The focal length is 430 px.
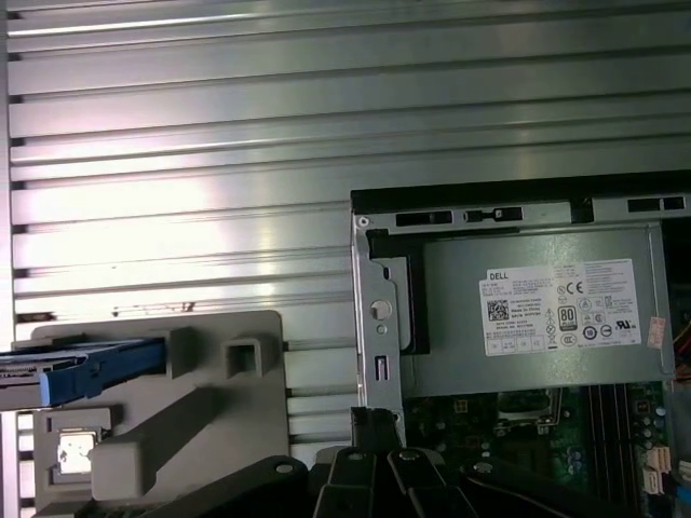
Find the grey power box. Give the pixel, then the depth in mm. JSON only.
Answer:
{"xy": [530, 324], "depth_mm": 210}

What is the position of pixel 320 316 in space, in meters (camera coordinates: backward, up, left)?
(-0.370, -0.045, 0.022)

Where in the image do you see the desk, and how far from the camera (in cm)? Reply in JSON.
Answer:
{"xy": [216, 162], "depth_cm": 37.9}

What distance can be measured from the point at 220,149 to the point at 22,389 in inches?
9.44

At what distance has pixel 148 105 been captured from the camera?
382mm

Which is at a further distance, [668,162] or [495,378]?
[668,162]

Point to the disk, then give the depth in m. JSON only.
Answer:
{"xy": [92, 366], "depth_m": 0.238}

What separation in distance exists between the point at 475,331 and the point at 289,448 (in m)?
0.226

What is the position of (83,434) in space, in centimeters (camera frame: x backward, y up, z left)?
(-34.6, -13.9, 21.5)

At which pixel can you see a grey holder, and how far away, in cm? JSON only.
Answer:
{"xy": [204, 410], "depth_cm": 34.3}

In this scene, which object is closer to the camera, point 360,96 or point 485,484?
point 485,484

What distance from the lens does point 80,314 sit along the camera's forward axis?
374 mm

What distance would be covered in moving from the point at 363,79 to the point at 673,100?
276mm

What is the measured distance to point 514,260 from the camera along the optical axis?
0.211 meters

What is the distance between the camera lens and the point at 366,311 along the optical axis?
0.644 ft

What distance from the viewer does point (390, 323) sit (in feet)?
0.644

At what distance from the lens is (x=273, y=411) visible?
360mm

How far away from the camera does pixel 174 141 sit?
380mm

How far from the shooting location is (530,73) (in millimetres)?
379

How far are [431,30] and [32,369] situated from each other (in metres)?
0.393

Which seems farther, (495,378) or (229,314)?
(229,314)
